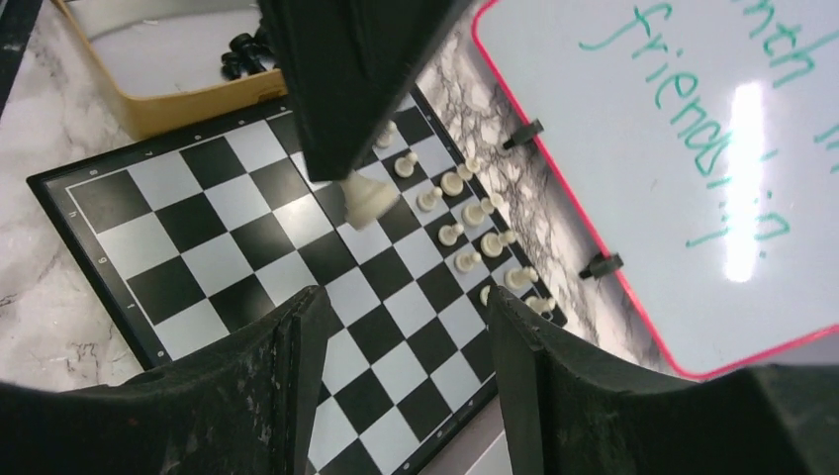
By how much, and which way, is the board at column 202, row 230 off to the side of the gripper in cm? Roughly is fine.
13 centimeters left
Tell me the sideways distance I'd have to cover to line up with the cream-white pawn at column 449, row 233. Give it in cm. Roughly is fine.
3 centimeters right
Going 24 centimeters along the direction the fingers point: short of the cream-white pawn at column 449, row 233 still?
no
